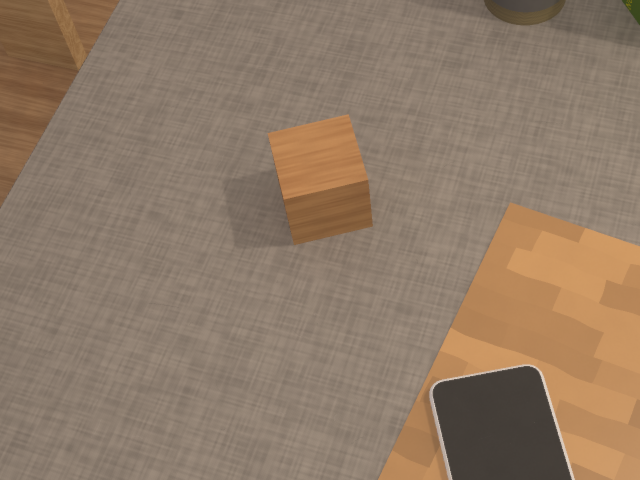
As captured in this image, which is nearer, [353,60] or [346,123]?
[346,123]

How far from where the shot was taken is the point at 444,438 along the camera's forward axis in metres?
0.66

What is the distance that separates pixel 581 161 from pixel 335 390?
0.831ft

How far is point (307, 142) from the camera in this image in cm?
73.0

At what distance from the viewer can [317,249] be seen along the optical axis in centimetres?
75.3

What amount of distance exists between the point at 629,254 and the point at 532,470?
0.577ft

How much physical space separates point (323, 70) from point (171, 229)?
0.18 m

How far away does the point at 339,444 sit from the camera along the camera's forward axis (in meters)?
0.67

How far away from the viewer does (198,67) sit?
85.6cm

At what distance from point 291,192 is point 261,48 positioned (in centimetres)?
19.9

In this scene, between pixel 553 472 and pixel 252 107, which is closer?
pixel 553 472

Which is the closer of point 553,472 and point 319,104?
point 553,472

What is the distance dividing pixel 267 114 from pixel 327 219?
12.8 cm

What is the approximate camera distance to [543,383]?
670 millimetres

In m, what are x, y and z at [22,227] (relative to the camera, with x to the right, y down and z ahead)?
(-0.224, -0.009, 0.788)

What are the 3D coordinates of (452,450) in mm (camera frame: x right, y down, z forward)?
(83, 131, 652)

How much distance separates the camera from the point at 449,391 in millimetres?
673

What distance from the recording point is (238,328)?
725 mm

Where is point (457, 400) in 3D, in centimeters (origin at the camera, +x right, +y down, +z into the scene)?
(8.8, 10.3, 67.0)

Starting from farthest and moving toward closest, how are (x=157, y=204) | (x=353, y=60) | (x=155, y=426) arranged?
(x=353, y=60), (x=157, y=204), (x=155, y=426)

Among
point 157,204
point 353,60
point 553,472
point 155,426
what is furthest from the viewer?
point 353,60

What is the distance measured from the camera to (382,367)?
69.9cm

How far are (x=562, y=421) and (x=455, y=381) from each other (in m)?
0.07
